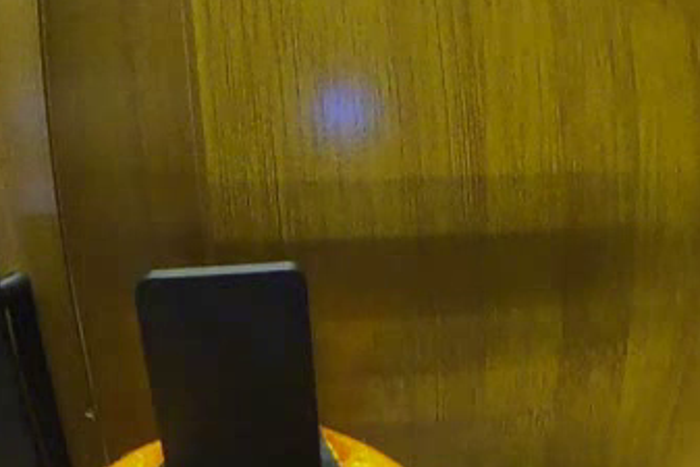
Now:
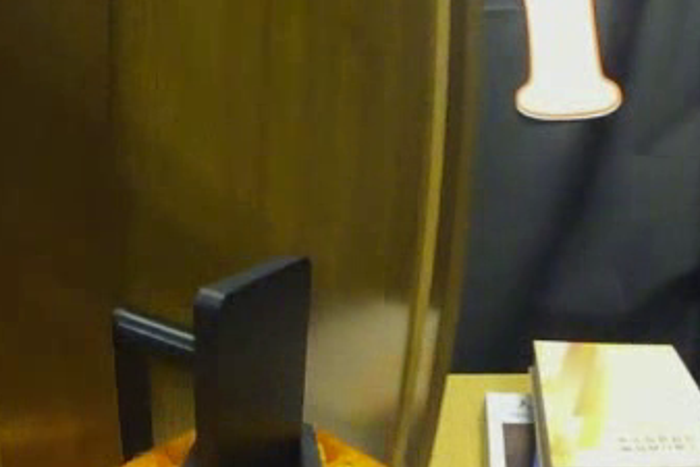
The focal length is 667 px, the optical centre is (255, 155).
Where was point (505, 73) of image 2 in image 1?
hidden
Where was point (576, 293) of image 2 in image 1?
out of view
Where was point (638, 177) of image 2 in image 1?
out of view
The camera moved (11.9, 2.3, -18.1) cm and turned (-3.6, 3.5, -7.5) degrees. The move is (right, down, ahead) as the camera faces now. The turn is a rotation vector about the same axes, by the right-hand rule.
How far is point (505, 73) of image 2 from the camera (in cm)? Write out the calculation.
Match in image 1: hidden, so can't triangulate
Depth by eye ≈ 103.6 cm
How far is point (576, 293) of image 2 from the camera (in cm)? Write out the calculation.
Match in image 1: out of view, so can't triangulate
Depth by eye ≈ 103.0 cm
